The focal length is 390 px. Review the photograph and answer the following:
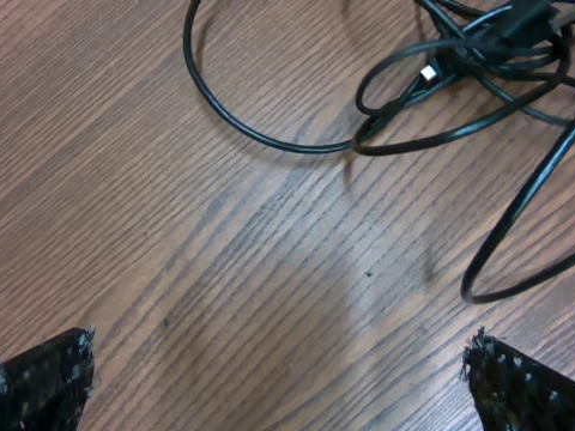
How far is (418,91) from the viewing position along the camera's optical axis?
0.24 meters

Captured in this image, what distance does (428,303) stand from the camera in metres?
0.23

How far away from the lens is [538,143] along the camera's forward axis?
23.7 cm

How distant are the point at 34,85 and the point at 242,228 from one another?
0.570 ft

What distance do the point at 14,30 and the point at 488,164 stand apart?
32.8 cm

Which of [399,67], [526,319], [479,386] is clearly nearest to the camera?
[479,386]

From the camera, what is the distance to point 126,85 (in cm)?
25.6

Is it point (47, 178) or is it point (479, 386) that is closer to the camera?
point (479, 386)

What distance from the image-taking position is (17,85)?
261mm

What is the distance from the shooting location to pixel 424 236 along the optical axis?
23.3cm

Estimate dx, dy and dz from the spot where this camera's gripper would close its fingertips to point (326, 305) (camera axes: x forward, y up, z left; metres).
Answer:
(0.135, -0.020, -0.024)

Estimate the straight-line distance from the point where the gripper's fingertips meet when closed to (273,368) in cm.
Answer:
14.3

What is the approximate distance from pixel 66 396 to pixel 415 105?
0.763 feet

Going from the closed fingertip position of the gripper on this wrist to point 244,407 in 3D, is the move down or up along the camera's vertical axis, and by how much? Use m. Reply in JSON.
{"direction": "down", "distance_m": 0.078}

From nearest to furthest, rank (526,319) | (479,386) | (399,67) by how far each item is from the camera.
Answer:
(479,386) → (526,319) → (399,67)

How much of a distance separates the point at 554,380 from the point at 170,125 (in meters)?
0.24

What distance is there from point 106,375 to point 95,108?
170 millimetres

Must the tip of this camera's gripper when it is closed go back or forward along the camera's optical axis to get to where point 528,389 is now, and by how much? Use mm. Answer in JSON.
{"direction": "back", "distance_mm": 22}

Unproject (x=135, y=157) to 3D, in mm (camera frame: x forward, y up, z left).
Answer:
(249, 37, 97)

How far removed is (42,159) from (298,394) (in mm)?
220

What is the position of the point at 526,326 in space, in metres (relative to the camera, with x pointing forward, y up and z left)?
(0.223, -0.064, -0.138)

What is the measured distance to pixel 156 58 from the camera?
25.8 centimetres

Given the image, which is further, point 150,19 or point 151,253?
point 150,19

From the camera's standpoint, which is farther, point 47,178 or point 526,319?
point 47,178

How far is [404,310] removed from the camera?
0.23 metres

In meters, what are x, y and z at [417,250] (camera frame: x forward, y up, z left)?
(0.232, -0.021, -0.077)

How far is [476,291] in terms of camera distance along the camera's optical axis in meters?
0.23
